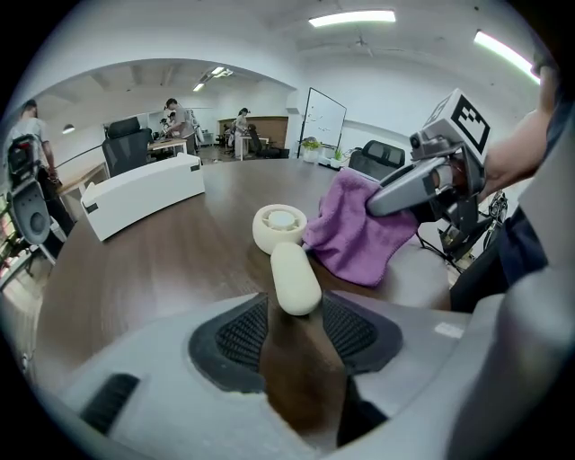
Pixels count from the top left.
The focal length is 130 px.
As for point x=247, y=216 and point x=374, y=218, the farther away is point x=247, y=216.
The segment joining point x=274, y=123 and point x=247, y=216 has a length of 450.0 cm.
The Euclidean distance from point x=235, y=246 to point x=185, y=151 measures 281.7 cm.
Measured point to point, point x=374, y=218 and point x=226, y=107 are 668.2 cm apart.
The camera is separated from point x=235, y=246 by 17.7 cm.
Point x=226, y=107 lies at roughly 403.9 cm from the camera.
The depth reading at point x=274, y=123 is 349.0 cm.
